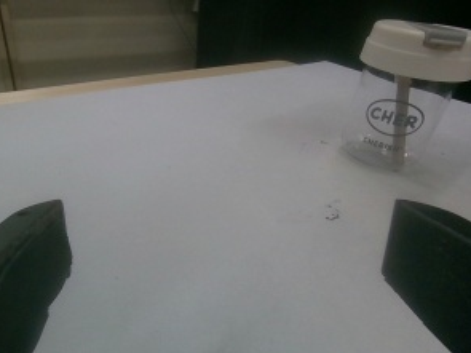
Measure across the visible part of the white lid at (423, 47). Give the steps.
Actual size ≈ 3.8 cm
Edge pixels: (419, 77), (427, 25)
Size in the image = √((427 - 419)² + (77 - 25)²) = 53 px
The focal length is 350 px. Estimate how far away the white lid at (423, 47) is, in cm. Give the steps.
Depth = focal length × actual size / size in the image = 350 × 3.8 / 53 = 25.1 cm
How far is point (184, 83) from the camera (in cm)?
47.6
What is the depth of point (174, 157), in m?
0.301
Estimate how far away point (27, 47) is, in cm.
138.3
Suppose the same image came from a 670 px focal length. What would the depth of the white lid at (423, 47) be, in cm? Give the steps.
Depth = focal length × actual size / size in the image = 670 × 3.8 / 53 = 48.0 cm
